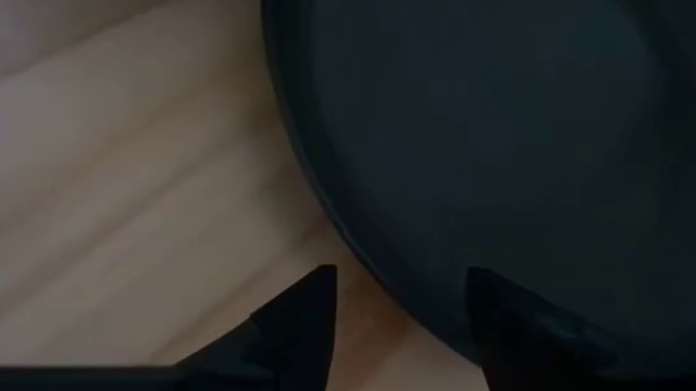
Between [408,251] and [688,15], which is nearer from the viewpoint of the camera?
[408,251]

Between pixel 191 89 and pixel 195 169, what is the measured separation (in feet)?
0.089

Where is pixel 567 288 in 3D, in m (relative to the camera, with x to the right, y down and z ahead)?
(0.077, 0.033, 0.143)

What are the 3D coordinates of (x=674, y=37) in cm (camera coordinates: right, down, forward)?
(13.2, -6.4, 16.6)

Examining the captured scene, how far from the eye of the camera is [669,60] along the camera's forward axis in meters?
0.164

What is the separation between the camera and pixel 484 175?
0.144 metres

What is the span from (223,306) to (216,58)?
8.2 centimetres

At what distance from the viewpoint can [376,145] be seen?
5.37 inches

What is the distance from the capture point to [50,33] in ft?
0.443

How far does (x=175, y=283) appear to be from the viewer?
128 millimetres

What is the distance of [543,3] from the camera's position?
15.5 centimetres

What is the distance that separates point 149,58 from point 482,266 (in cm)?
12.8

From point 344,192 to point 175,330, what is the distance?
0.064 metres

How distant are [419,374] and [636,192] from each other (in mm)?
107

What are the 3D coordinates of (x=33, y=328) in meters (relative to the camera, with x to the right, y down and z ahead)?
(-0.085, 0.036, 0.116)

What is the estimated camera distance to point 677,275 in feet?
0.502

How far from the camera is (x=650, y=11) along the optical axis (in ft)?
0.534

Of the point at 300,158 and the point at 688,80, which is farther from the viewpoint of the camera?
the point at 688,80

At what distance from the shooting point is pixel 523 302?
8.0 cm

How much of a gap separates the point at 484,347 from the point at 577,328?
0.026 metres

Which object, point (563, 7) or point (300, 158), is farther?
point (563, 7)
